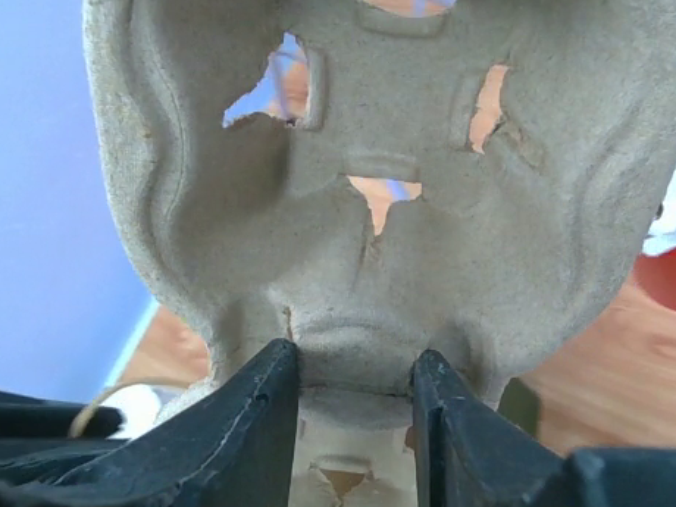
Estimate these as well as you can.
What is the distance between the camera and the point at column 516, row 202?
around 14.4 cm
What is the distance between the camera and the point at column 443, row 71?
around 15.1 cm
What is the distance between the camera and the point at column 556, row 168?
around 12.4 cm
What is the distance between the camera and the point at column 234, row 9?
around 12.6 cm
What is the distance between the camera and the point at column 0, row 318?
around 74.0 cm
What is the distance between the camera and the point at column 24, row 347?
around 77.1 cm
